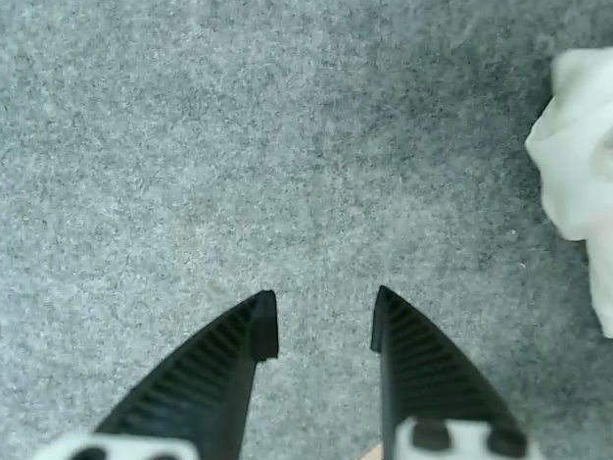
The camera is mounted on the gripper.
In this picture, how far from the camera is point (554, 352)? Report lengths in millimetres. Around 235 millimetres
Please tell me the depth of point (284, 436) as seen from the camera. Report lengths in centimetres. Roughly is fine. Around 26 centimetres
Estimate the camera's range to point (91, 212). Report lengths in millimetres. Around 235 millimetres
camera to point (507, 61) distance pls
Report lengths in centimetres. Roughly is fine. Around 20 centimetres
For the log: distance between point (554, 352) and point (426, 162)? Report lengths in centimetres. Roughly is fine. Around 12 centimetres
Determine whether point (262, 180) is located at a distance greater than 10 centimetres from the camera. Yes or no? Yes
